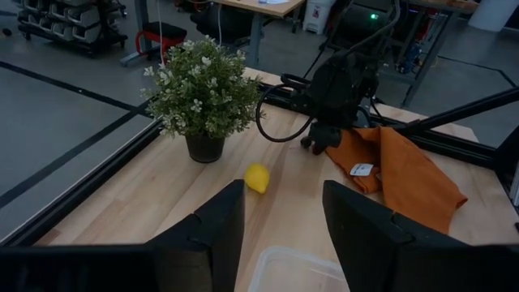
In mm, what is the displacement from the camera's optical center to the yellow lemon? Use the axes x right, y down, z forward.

[-8, 51, 458]

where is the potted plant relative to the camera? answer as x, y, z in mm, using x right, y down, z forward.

[-85, -75, 392]

